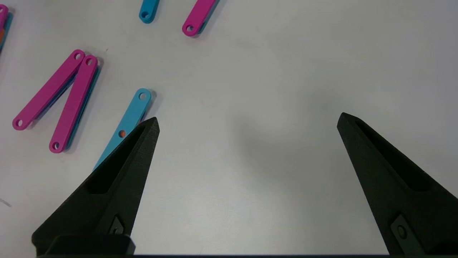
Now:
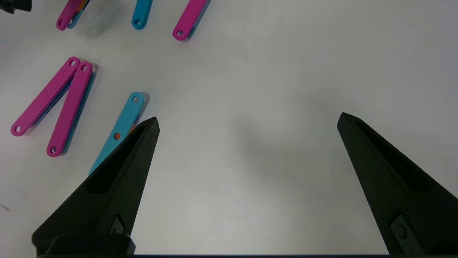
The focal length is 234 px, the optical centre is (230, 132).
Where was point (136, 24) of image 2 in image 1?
[143, 17]
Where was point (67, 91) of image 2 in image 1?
[71, 85]
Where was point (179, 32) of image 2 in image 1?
[189, 27]
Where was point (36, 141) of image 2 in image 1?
[38, 136]
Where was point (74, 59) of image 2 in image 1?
[79, 52]
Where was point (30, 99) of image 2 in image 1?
[33, 92]
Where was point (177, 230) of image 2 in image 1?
[182, 233]
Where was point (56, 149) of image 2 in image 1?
[59, 145]
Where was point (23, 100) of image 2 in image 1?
[26, 93]
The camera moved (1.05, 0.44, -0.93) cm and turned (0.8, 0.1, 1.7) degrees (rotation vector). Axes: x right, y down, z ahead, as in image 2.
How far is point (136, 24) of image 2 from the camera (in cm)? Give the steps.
Same point in image 1: (143, 17)
Lens distortion: small
Without the rotation = (143, 17) rotated by (-0.8, -0.1, -1.7) degrees = (140, 24)
Parallax in x = 140 - 136 = 4 px, too small to triangulate
Estimated depth ≈ 31.5 cm
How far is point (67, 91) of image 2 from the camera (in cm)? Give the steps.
Same point in image 1: (71, 85)
Lens distortion: small
Without the rotation = (71, 85) rotated by (-0.8, -0.1, -1.7) degrees = (70, 93)
Parallax in x = 70 - 67 = 3 px, too small to triangulate
Estimated depth ≈ 31.5 cm
